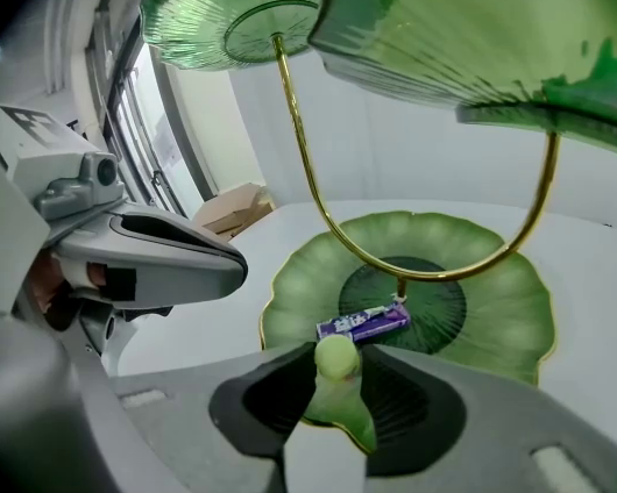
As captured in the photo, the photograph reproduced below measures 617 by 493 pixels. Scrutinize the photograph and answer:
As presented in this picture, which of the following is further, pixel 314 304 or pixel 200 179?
pixel 200 179

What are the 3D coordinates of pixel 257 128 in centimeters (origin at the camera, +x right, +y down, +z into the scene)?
(-16.9, -37.8, 50.7)

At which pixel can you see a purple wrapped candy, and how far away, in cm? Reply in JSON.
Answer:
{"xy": [364, 322], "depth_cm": 12.5}

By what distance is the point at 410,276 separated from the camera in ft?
0.416

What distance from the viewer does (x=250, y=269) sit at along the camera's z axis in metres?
0.312

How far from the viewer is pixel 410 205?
32.5cm

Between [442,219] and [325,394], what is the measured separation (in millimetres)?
227

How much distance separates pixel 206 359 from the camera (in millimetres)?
177

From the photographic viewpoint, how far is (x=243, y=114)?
490 millimetres

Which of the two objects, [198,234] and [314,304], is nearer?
[198,234]

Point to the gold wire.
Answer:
[311,186]

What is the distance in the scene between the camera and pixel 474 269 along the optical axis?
86mm

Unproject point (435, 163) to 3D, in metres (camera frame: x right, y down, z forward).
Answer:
(0.313, -0.218, 0.351)

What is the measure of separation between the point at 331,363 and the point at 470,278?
0.154 meters

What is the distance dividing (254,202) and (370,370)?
1.866 ft

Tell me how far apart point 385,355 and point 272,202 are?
2.126ft

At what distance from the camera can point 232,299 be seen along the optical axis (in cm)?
25.9

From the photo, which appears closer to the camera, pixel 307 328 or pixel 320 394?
pixel 320 394

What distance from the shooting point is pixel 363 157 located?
0.440 m
